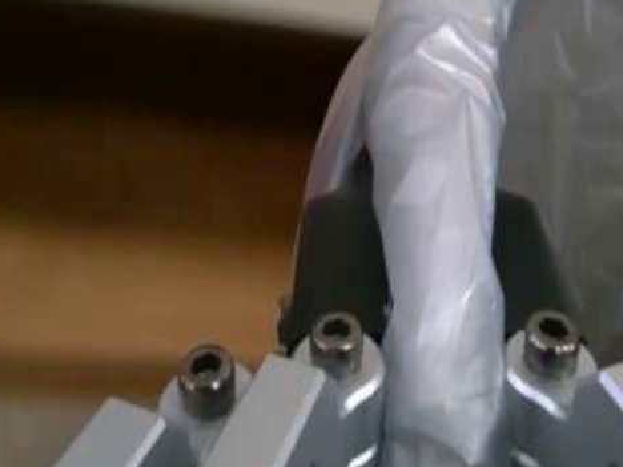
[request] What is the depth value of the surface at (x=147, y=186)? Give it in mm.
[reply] 527 millimeters
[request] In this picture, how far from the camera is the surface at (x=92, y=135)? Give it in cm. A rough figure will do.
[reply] 55 centimeters
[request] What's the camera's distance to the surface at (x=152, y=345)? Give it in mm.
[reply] 451 millimeters
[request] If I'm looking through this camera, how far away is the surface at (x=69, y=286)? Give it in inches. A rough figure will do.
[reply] 18 inches
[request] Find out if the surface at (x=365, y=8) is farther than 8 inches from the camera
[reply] Yes
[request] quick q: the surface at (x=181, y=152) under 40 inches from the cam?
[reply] Yes
